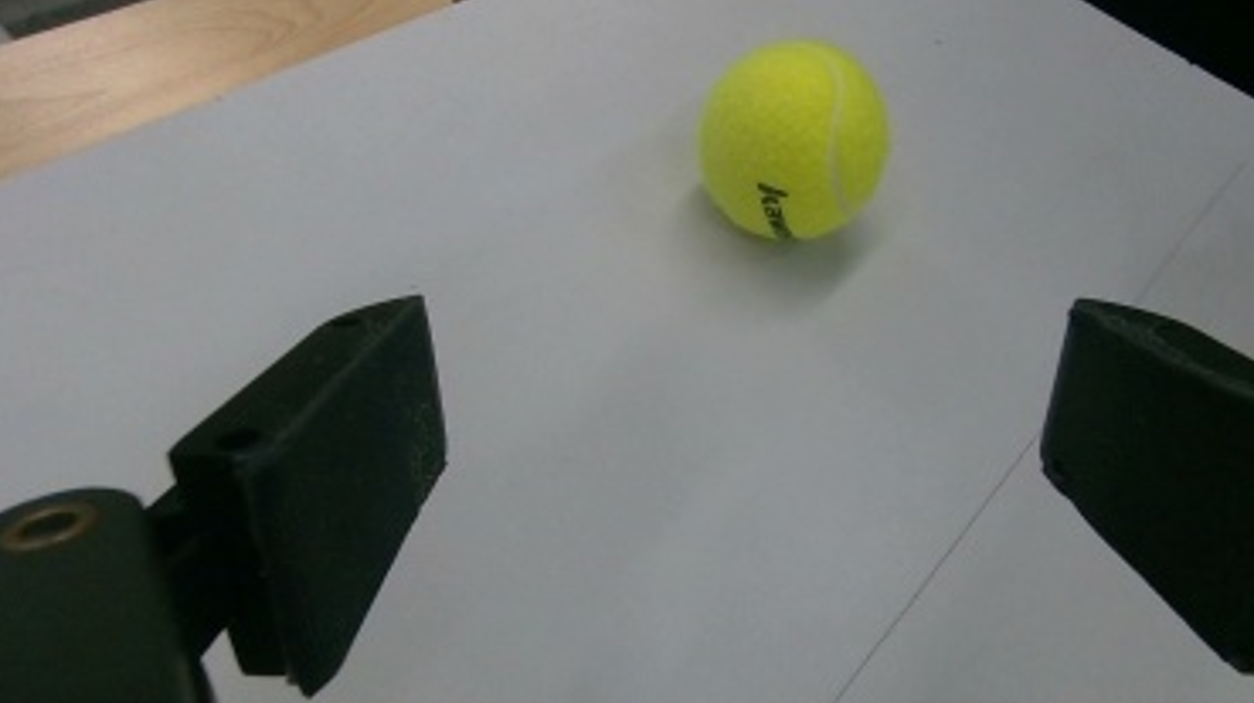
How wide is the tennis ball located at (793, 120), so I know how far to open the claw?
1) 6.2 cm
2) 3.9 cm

1

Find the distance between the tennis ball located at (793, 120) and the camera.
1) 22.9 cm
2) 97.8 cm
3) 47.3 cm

1

